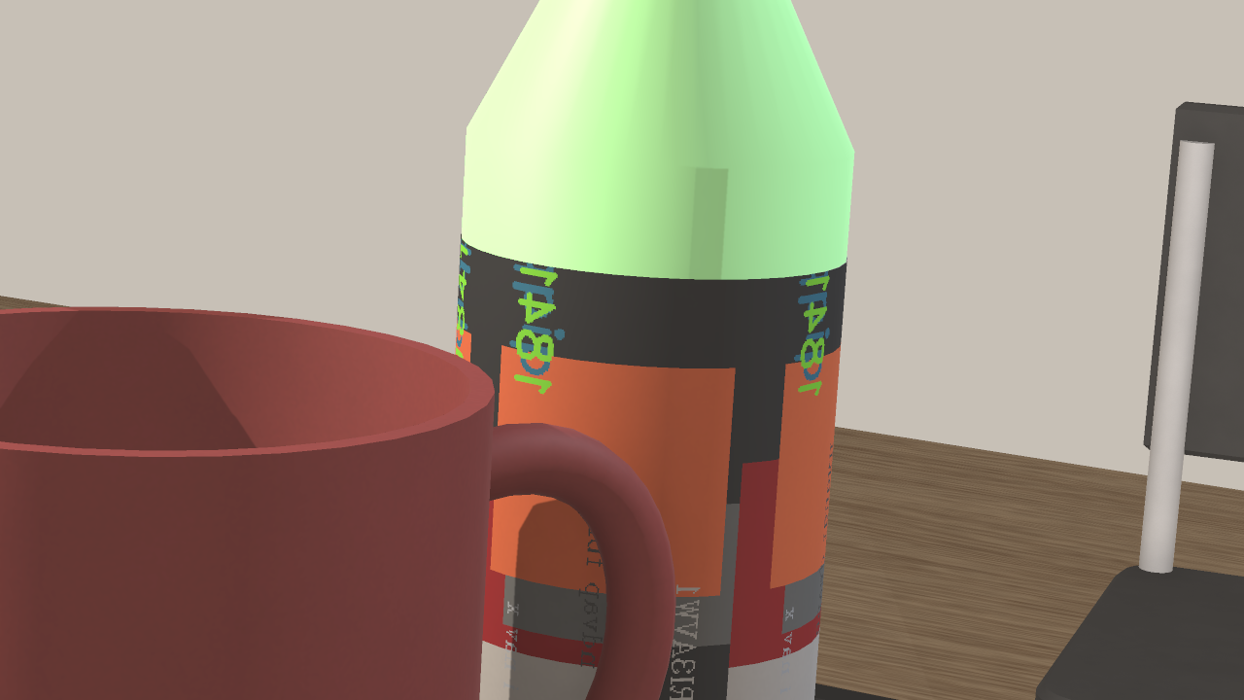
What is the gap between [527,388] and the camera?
1.322 ft

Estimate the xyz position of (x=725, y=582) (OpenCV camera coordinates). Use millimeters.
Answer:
(15, 34, 406)

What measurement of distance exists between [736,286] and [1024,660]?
3276 mm

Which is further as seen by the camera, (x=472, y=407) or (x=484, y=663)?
(x=484, y=663)

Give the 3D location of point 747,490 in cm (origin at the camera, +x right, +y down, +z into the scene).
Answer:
(1.8, 2.0, 40.4)

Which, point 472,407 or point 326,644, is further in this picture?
point 472,407

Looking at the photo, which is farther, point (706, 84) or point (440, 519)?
point (706, 84)

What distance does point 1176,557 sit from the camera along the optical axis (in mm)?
4167

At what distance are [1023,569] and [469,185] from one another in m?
3.705

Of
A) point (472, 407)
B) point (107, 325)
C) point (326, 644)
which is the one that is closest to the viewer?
point (326, 644)

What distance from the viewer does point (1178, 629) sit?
214.9 cm

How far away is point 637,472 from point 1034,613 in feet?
11.443

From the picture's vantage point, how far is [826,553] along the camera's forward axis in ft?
13.359

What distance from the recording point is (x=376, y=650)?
1.075 feet

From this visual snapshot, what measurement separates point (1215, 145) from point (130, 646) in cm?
202.0

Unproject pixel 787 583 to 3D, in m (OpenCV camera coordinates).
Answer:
(0.025, 0.035, 0.413)

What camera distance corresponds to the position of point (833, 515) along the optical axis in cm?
429.5

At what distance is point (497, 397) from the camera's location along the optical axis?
1.337 ft

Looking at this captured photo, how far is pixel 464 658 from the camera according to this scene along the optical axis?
34.6 centimetres

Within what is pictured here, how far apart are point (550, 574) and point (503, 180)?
0.058m

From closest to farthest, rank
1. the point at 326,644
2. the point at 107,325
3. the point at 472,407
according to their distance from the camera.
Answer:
1. the point at 326,644
2. the point at 472,407
3. the point at 107,325

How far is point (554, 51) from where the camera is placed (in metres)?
0.402

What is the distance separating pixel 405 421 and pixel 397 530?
5.5cm
